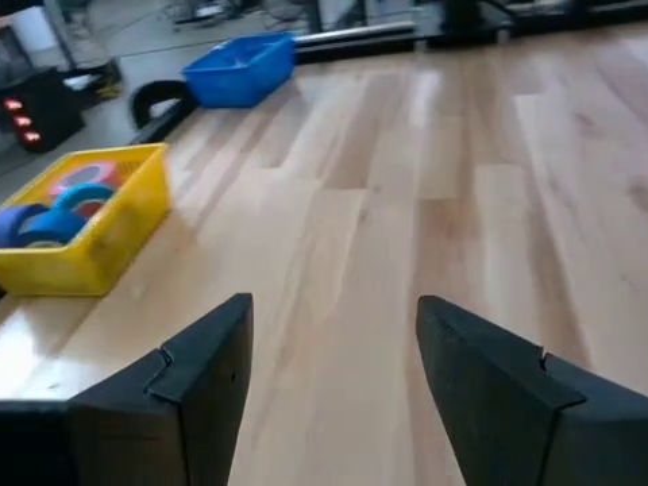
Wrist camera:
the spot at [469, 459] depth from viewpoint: 3.3 inches
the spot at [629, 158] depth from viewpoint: 13.4 inches
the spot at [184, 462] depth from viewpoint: 2.4 inches
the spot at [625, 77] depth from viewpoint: 17.6 inches
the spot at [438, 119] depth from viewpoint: 17.7 inches
